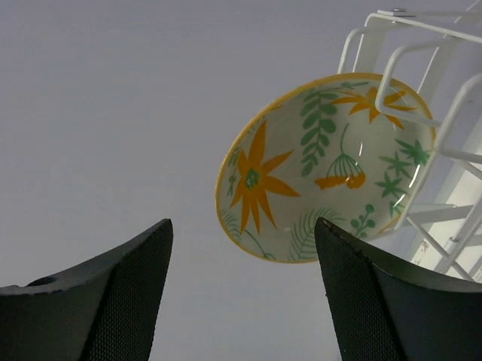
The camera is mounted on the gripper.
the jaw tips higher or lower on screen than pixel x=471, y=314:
Higher.
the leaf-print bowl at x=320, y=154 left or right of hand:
Right.
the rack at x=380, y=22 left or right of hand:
Right.
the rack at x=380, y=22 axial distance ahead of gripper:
9.7 centimetres.
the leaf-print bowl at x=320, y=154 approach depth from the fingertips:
6.4 centimetres.
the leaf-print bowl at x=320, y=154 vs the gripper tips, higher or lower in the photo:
Higher.
